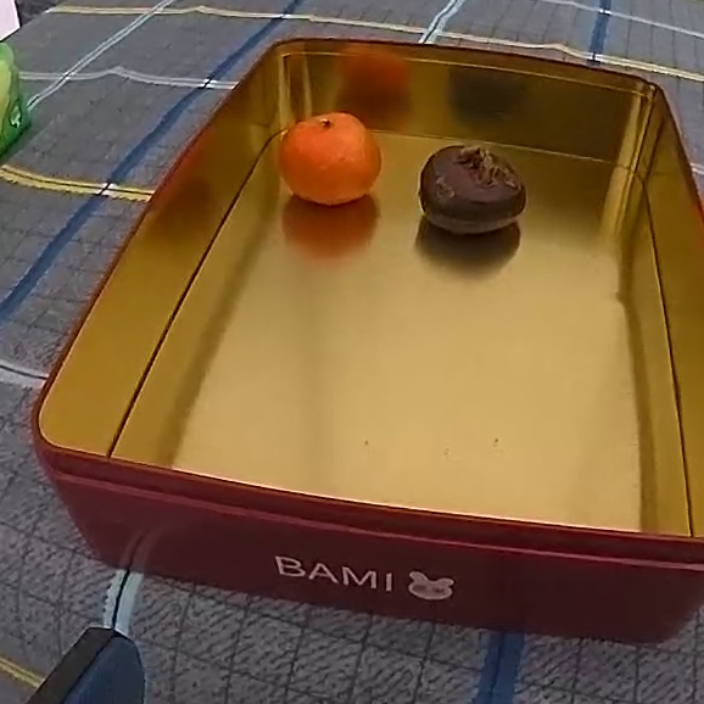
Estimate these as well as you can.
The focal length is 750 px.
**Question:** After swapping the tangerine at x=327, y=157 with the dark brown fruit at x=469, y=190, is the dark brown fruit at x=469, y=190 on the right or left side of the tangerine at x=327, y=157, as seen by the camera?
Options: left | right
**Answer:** left

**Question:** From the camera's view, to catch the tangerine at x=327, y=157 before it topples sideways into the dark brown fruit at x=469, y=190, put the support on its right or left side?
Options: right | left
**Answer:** right

